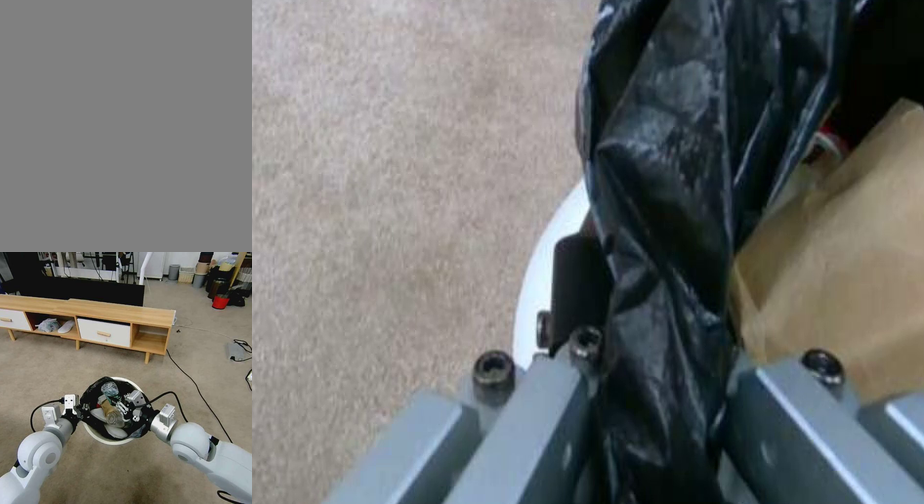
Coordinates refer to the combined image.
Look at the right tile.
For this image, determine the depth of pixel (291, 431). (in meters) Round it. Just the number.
0.44

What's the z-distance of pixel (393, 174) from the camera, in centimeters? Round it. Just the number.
59

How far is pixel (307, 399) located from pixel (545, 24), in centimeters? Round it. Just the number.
56

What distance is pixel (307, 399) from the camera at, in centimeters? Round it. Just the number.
45

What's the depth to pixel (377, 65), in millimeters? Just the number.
661

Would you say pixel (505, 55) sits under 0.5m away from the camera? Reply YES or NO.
NO

